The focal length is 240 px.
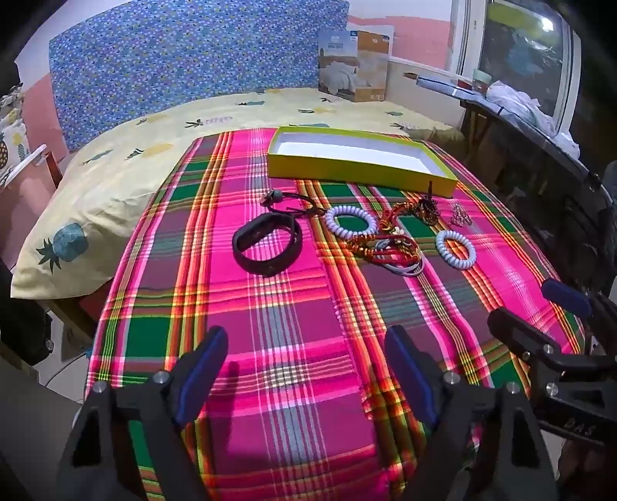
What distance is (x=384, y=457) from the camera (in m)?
0.099

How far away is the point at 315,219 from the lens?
0.793 feet

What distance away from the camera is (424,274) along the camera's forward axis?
0.201 meters

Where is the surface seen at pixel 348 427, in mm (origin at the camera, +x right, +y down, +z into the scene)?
(25, 96, 114)

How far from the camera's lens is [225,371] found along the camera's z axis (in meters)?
0.135

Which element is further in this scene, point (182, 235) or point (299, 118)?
point (299, 118)

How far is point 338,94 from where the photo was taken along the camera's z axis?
1.274 m

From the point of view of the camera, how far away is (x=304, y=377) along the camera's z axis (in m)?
0.136

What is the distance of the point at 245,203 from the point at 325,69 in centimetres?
160.8

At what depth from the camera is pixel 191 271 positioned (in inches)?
7.38

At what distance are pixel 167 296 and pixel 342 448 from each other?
16.8 cm

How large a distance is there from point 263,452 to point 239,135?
0.502m

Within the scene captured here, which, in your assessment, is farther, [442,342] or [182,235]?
[182,235]

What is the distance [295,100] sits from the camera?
1.086 metres

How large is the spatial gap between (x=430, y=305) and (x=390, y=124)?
3.175 ft

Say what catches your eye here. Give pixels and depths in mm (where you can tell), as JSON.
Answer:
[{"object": "silver chain", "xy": [459, 218]}, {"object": "black wristband", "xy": [265, 245], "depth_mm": 214}, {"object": "shallow yellow box", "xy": [347, 170], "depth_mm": 286}, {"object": "yellow pineapple sheet", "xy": [154, 127], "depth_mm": 769}]

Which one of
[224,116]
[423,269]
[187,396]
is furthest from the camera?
[224,116]

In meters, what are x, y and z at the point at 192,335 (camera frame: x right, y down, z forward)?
(-0.079, 0.050, 0.148)
